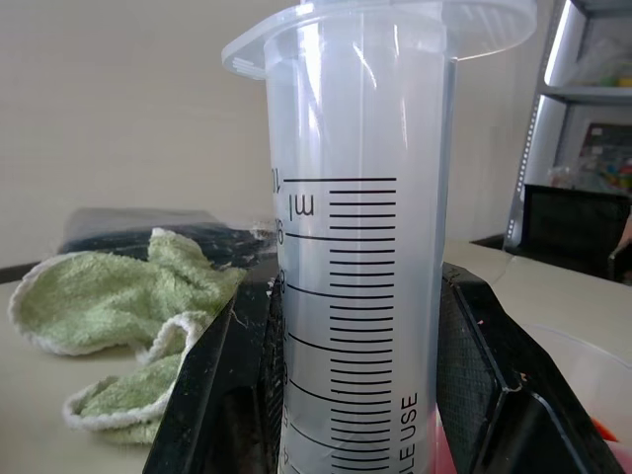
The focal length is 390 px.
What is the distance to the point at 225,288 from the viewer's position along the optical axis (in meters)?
0.350

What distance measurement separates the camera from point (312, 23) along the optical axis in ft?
0.221

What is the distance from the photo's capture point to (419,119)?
6.8 cm

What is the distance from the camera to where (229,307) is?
75 mm

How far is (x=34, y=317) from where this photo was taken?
321mm

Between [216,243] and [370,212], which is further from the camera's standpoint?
[216,243]

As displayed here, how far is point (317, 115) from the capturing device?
0.069m

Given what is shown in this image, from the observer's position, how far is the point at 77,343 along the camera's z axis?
0.306 meters

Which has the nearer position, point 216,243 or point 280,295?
point 280,295

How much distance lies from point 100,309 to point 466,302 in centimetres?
33.0

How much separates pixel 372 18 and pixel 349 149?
0.022m

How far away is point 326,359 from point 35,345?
333 millimetres

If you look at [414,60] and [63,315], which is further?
[63,315]

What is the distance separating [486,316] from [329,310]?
0.093 ft

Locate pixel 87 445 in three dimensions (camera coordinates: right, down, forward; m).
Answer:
(-0.140, 0.128, 0.237)

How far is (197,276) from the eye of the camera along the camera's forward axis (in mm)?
341

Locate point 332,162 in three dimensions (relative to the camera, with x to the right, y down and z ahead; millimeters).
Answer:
(3, -13, 69)

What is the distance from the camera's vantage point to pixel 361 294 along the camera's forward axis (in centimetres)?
7.2

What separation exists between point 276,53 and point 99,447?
0.263 meters

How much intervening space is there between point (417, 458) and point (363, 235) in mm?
51

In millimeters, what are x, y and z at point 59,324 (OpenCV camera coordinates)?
(-212, 71, 322)
